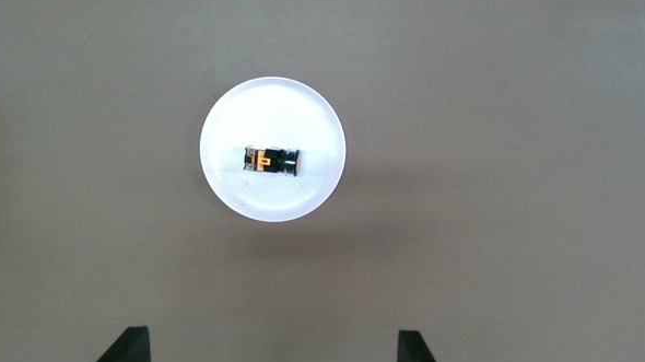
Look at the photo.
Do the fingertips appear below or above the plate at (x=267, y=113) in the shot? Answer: below
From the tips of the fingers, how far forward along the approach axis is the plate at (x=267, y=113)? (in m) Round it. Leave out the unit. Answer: 0.40
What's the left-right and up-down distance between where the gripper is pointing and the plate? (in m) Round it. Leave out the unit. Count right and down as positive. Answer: (-0.03, -0.11)
